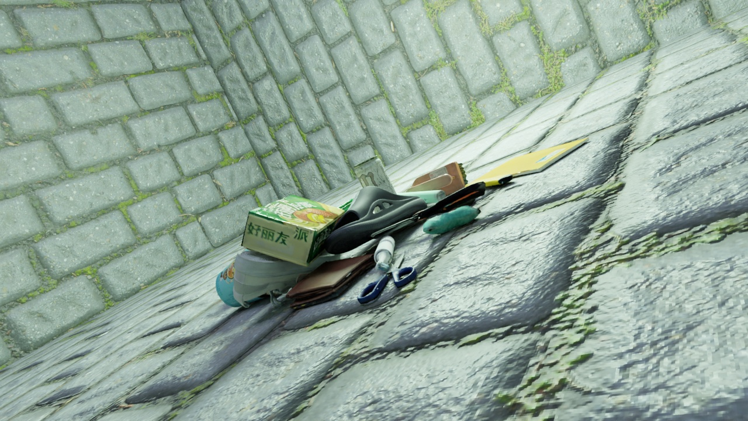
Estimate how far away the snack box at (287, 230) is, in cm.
93.5
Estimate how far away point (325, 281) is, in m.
0.807
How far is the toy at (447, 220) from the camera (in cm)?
83.5
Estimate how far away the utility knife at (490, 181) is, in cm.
102.8
